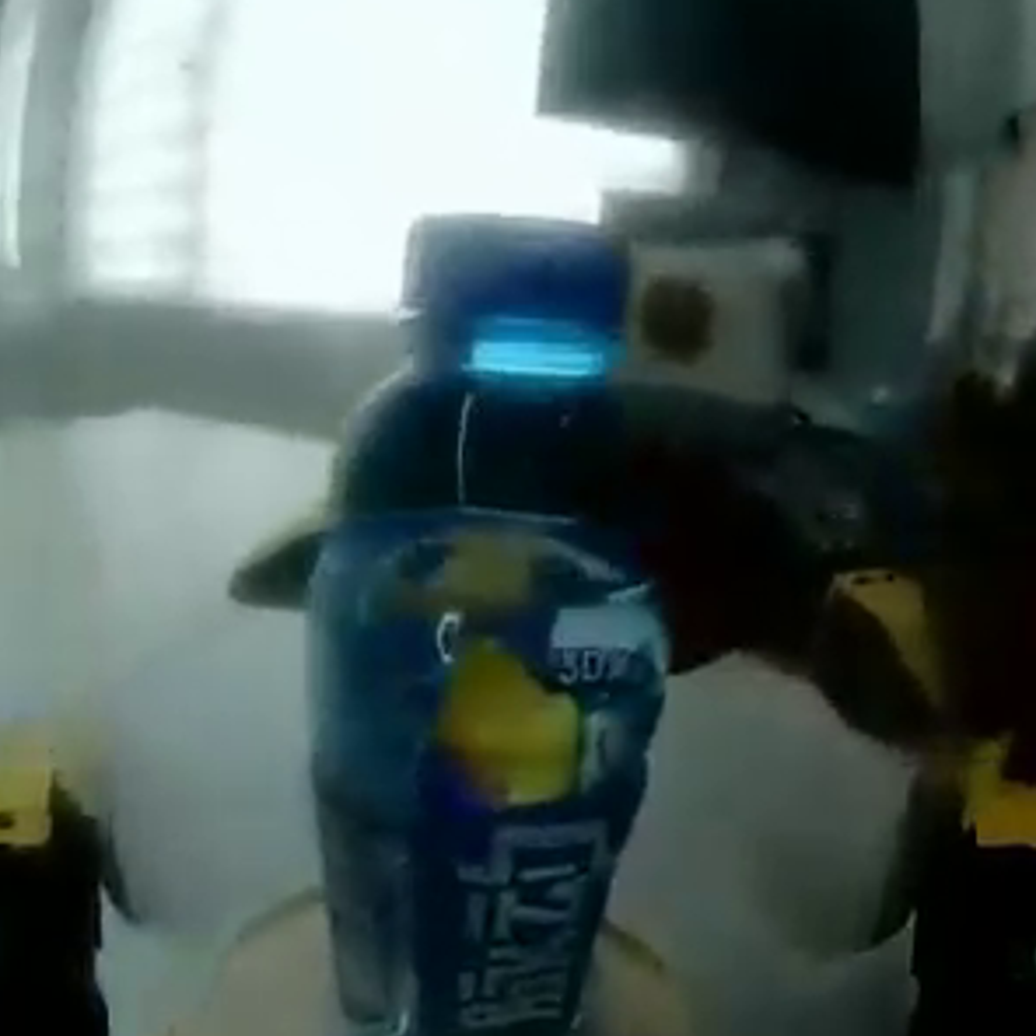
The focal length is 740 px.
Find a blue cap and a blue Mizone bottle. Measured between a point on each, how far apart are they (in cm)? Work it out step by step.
Blue cap: pixel (474, 267), depth ≈ 11.0 cm
Blue Mizone bottle: pixel (481, 610), depth ≈ 10.9 cm
Gap across the image ≈ 5.2 cm
Depth gap = 11.0 − 10.9 = 0.1 cm
Total distance = √(gap across the image² + depth gap²) = √(5.2² + 0.1²) = 5.2 cm
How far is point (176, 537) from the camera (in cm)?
58.2
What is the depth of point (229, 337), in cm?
152.2
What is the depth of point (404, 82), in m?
1.33
